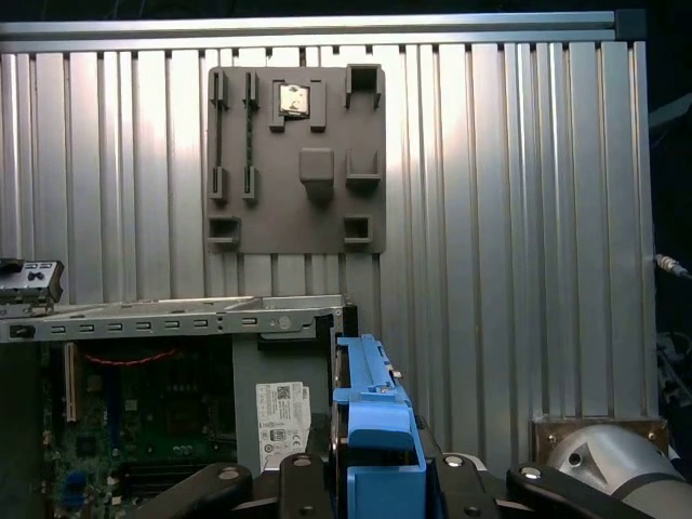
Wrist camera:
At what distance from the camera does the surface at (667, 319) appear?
1.305 meters

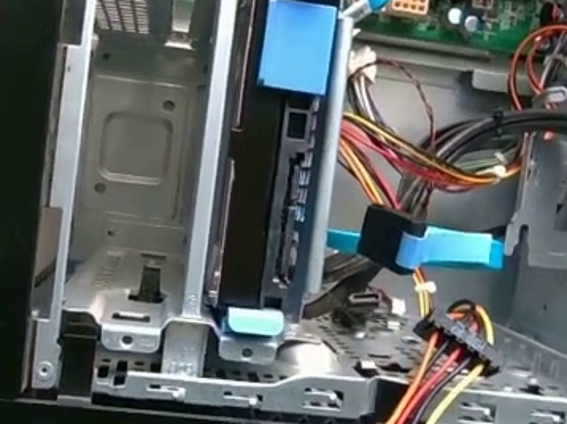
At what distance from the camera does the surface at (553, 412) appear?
0.198 meters

